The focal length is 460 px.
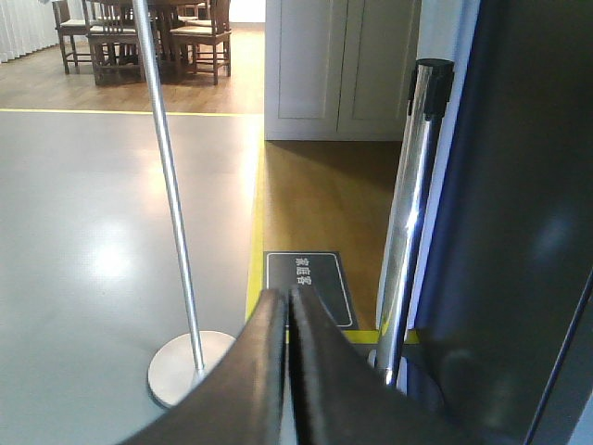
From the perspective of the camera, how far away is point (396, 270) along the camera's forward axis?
0.994 meters

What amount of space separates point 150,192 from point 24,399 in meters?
1.203

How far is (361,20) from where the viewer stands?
106.18 inches

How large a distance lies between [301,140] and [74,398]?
2.125 m

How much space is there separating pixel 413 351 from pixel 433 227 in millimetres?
423

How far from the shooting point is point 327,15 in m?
2.671

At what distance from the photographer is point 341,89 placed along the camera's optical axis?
289.2 cm

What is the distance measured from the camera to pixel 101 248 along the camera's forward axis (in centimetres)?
177.6

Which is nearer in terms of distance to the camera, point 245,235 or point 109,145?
point 245,235

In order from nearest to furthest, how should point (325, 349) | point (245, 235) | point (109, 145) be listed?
point (325, 349), point (245, 235), point (109, 145)

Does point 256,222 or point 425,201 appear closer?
point 425,201

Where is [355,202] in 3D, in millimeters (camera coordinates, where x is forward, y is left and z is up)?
(2201, -352, -7)

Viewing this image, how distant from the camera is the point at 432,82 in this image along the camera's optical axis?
0.824m

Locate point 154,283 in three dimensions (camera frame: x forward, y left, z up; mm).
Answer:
(1584, 436, -281)

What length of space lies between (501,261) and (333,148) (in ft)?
6.633

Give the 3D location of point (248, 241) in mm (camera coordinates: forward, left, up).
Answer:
(1857, 133, -163)

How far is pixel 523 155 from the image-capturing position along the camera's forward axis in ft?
2.658

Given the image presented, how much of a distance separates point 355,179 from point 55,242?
1.447 m

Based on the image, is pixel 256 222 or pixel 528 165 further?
pixel 256 222

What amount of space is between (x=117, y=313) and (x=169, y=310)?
15.6 centimetres

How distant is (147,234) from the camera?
1879mm

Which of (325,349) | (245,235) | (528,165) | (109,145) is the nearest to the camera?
(325,349)

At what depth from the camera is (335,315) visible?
146.1 centimetres
